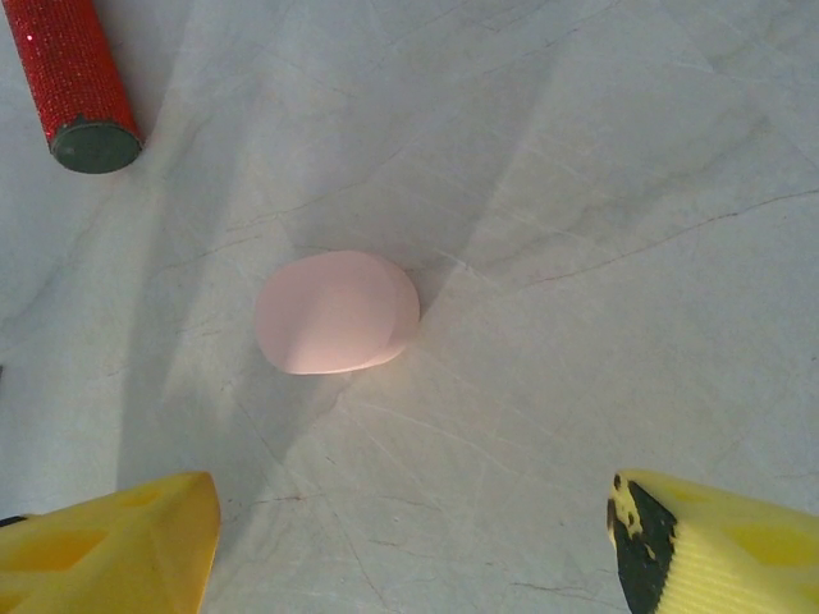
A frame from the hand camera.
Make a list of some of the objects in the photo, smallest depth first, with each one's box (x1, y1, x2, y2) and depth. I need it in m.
1. pink makeup sponge: [255, 251, 420, 375], 0.168 m
2. red glitter cylinder: [3, 0, 142, 174], 0.226 m

